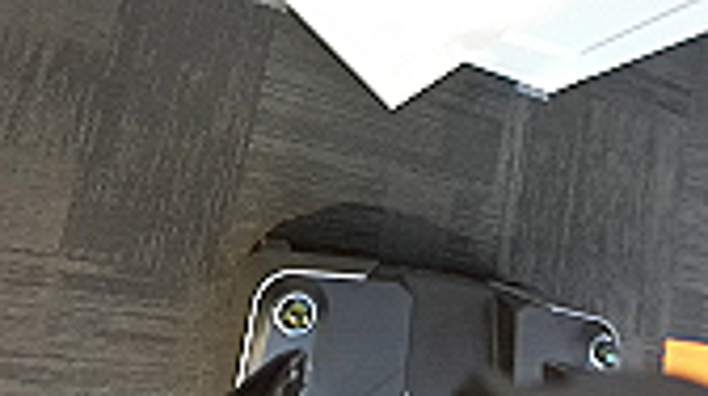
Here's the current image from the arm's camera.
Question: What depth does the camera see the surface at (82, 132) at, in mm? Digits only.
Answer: 664

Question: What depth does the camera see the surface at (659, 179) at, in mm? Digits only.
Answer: 1121

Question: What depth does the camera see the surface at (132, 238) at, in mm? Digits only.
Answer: 688

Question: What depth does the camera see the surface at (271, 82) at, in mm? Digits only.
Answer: 771

